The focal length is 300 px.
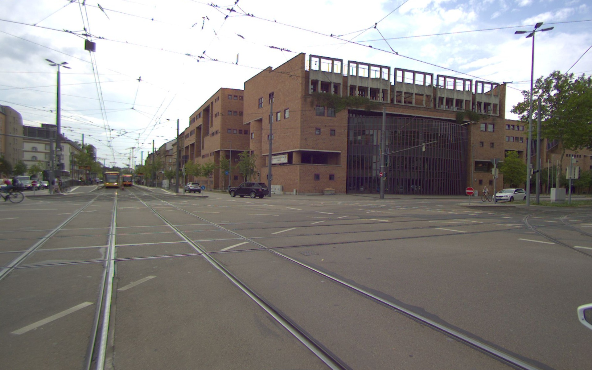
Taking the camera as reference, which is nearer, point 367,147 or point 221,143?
point 367,147

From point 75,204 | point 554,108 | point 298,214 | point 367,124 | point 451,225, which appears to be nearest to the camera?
point 451,225

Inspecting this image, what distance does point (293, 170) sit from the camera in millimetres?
45673

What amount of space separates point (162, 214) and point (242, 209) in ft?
14.0

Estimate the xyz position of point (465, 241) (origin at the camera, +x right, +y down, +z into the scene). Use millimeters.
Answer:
(4624, 1439, 8377)

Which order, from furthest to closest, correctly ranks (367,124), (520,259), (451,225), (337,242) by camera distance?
1. (367,124)
2. (451,225)
3. (337,242)
4. (520,259)

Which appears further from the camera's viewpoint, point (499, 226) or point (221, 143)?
point (221, 143)

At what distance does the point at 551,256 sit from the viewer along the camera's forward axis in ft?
22.2

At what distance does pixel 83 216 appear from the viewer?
40.1 feet

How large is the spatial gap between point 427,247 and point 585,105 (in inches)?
1433

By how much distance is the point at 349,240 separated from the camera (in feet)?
27.5

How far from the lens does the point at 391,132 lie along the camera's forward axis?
46807mm

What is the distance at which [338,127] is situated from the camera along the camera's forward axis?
46.7m

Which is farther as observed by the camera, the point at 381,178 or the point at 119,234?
the point at 381,178

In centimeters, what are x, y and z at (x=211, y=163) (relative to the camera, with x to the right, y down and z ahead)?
(-1829, -472, 6366)

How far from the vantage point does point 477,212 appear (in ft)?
57.2

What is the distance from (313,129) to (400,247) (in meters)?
39.4

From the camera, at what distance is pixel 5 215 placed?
12.0 meters

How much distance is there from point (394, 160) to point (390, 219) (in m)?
35.6

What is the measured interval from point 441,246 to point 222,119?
6333cm

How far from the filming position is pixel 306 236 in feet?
28.8

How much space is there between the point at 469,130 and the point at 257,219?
177 feet

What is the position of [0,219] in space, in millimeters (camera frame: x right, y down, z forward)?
(-10708, 1105, 10900)
